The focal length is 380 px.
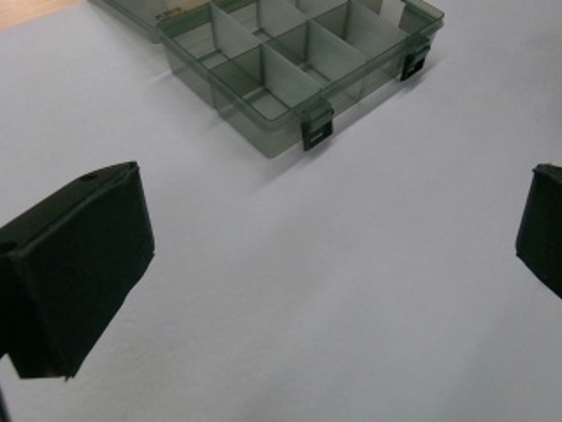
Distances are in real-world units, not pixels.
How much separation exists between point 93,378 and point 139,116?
0.597ft

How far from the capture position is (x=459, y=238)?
24.3 cm

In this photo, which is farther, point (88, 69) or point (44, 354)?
point (88, 69)

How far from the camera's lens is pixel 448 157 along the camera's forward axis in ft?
0.918

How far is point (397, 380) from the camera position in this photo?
19.7cm

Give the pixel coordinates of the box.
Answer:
(292, 53)

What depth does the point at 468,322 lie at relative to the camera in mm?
213

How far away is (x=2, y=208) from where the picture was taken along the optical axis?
25.0cm

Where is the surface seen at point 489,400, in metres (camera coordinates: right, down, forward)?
(0.110, 0.100, 0.192)

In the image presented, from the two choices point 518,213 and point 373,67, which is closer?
point 518,213

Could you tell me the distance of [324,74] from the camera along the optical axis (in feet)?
1.048

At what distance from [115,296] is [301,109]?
7.65 inches

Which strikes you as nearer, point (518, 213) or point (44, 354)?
point (44, 354)

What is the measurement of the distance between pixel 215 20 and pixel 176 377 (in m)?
0.263

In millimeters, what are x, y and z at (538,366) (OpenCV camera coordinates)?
(144, 87, 201)

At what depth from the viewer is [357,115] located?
0.300 metres

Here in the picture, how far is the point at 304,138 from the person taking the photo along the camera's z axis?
0.864 ft

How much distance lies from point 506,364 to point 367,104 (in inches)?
8.25
